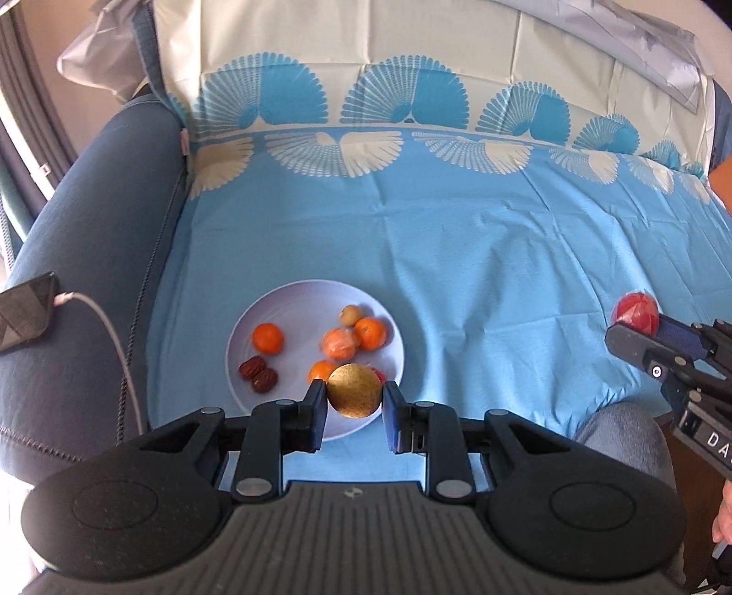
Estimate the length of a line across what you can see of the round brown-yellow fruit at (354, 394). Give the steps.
True size ≈ 2.4 cm
Edge pixels: (354, 364), (354, 418)
Apparent size = 418 - 364 = 54 px
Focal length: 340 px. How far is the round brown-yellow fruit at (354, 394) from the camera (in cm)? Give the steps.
Distance = focal length · true size / apparent size = 340 · 2.4 / 54 = 15.1 cm
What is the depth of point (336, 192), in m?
0.539
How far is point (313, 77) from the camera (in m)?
0.526
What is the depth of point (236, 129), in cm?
56.5
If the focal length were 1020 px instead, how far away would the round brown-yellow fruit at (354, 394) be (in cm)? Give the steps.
Distance = focal length · true size / apparent size = 1020 · 2.4 / 54 = 45.3 cm
